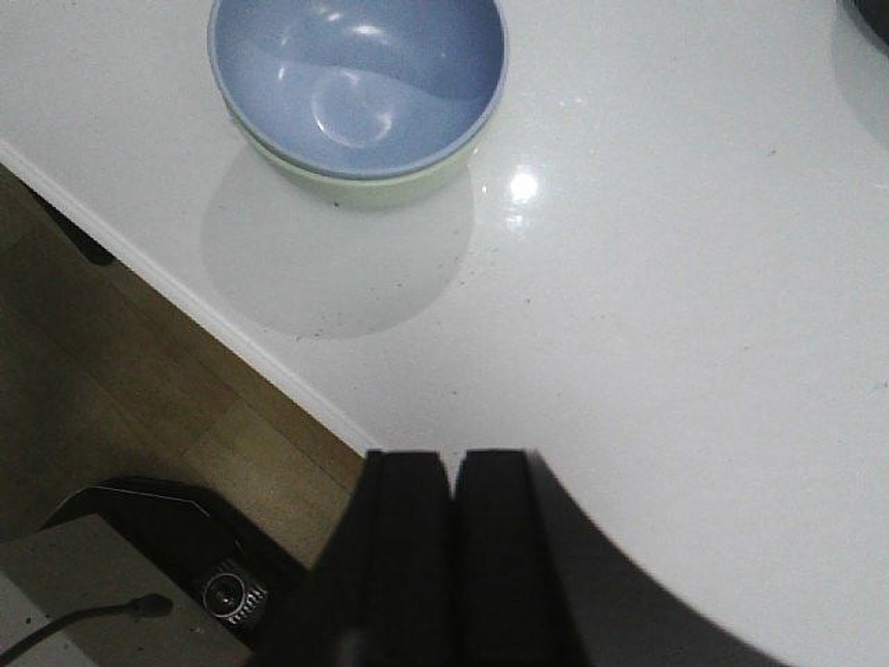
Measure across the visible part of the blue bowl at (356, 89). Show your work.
Real size ≈ 12.4 cm
Opposite edges: (220, 89), (500, 89)
Size in the image = 500 − 220 = 280 px
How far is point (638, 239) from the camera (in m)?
0.362
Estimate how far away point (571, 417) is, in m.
0.326
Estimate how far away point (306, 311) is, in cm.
34.0
